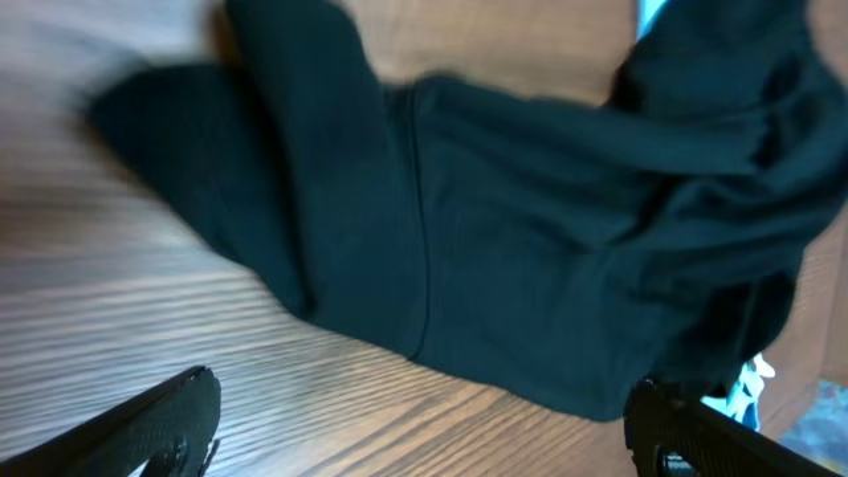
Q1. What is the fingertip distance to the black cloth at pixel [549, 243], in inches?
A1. The fingertips are 7 inches from the black cloth at pixel [549, 243].

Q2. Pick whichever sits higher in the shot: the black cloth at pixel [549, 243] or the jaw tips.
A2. In the shot, the black cloth at pixel [549, 243] appears higher than the jaw tips.

